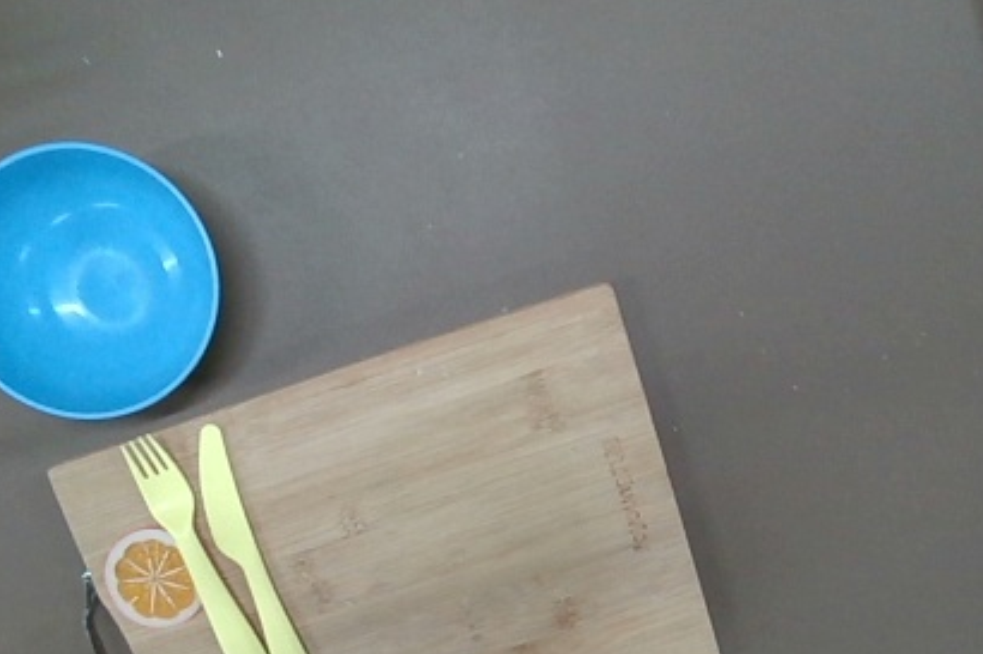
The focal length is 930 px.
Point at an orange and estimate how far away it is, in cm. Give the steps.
Pixel: (147, 573)
Edges: (125, 538), (169, 625)
Size in pixels = sqrt((169 - 125)**2 + (625 - 538)**2) = 97 px
True size ~ 5.6 cm
Depth = focal length * true size / size in pixels = 930 * 5.6 / 97 = 53.7 cm
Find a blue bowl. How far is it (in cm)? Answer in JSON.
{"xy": [77, 259], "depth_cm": 49.1}
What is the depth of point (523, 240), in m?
0.518
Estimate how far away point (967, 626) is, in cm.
57.3
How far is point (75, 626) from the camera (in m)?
0.541
